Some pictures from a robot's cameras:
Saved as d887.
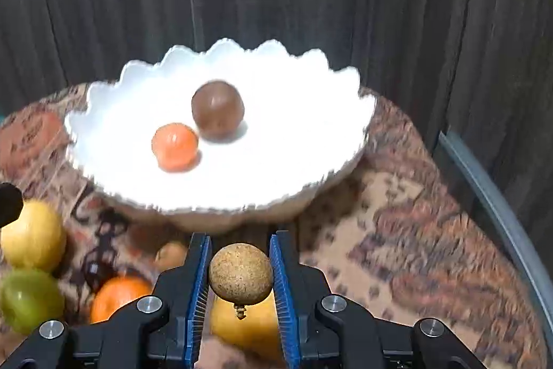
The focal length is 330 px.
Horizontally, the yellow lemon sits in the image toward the left.
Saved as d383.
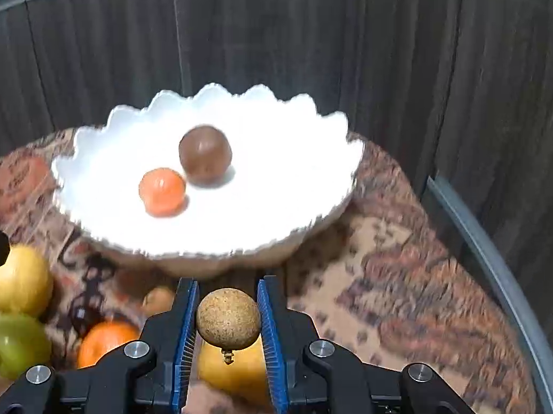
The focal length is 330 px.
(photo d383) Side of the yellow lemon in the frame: left.
